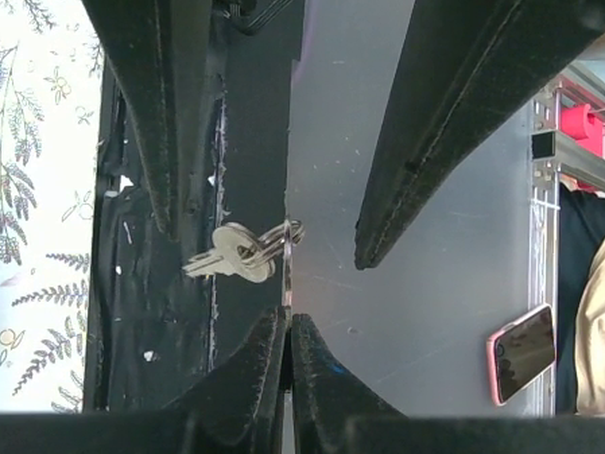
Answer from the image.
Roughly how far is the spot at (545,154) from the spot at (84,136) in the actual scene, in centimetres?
54.1 cm
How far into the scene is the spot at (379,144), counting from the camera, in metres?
0.130 m
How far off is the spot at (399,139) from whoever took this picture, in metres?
0.113 m
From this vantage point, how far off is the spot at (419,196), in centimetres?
10.9 cm
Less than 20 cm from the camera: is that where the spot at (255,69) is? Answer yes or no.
No
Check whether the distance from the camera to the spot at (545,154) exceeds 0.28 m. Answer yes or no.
Yes
